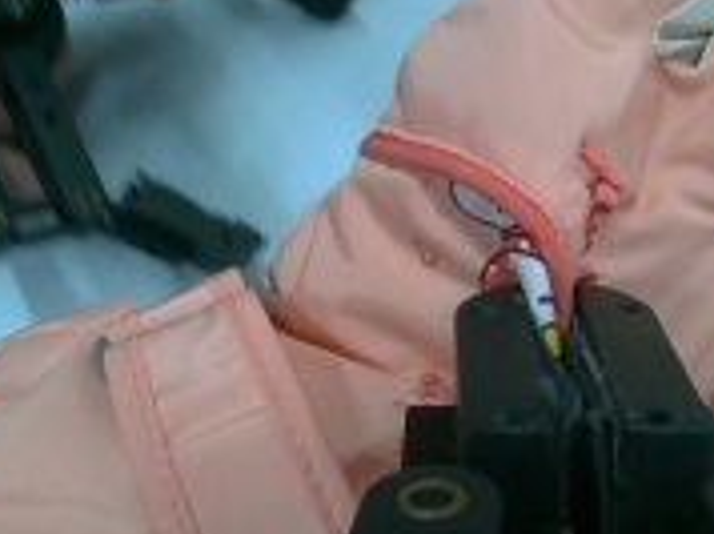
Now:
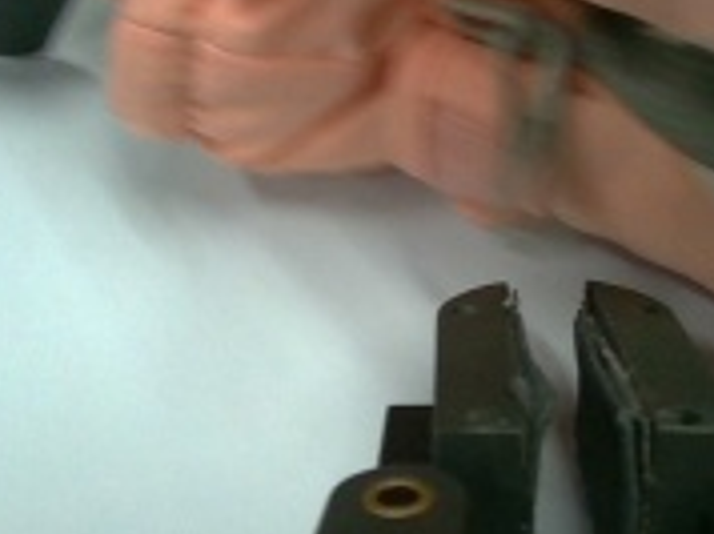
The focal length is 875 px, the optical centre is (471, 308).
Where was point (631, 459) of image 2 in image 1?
on the gripper
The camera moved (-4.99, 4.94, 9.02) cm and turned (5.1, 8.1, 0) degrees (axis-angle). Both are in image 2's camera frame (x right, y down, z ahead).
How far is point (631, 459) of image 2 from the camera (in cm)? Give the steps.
Match in image 1: it moves with the camera, so can't triangulate
Depth ≈ 7.6 cm
